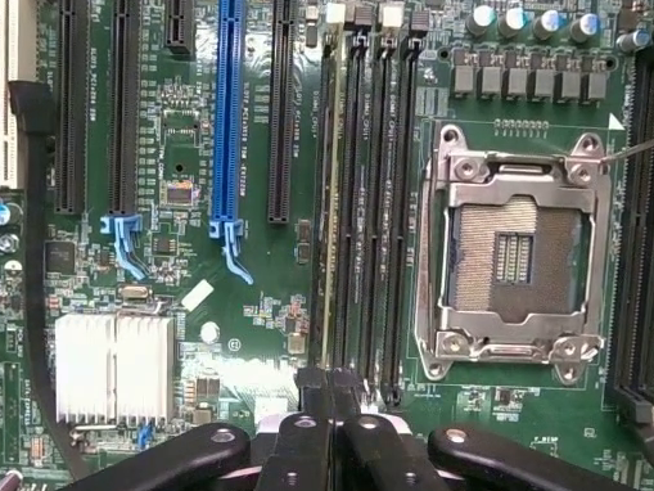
depth order the point at (536, 478) vs the point at (85, 138) - farther: The point at (85, 138)
the CPU socket at (518, 246) depth (from camera): 8.2 inches
distance camera to the slim green ram at (334, 210): 7.9 inches
straight-line distance the slim green ram at (334, 210) to the CPU socket at (518, 246): 3.0 inches
the point at (85, 138) ↔ the point at (271, 489) distance: 6.4 inches
